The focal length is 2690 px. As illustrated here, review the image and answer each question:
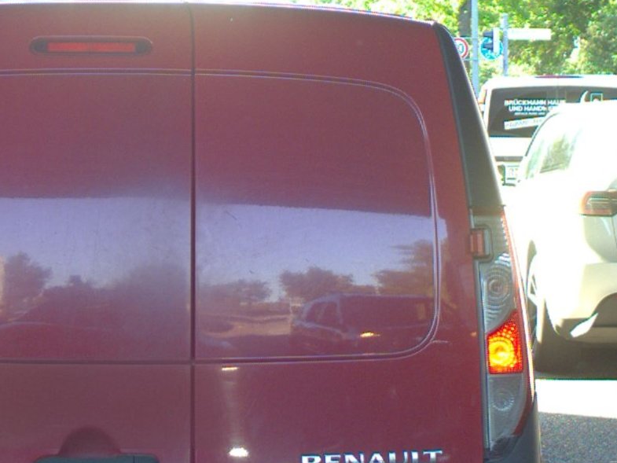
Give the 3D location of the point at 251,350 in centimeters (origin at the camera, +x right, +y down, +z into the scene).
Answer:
(-11, 22, 510)

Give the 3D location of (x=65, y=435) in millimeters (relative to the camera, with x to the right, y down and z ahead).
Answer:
(-456, 380, 5045)

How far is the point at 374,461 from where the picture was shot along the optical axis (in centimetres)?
515

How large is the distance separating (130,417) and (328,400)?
1.23ft

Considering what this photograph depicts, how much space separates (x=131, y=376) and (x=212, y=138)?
472 mm

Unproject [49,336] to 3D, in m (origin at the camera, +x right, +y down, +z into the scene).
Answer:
(-0.49, 0.20, 5.07)

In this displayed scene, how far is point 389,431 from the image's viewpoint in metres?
5.14

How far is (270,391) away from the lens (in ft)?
16.7

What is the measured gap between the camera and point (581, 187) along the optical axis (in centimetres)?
1630

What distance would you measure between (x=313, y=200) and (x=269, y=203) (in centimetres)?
9

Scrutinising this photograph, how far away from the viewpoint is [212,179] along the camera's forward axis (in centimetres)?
509

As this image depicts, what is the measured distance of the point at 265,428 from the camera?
5.07 metres

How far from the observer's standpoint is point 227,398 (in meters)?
5.09

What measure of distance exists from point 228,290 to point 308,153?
0.30 m

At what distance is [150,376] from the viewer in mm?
5066

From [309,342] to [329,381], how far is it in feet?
0.27

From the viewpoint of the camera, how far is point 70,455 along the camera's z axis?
16.7 ft

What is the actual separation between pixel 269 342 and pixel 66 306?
390 mm
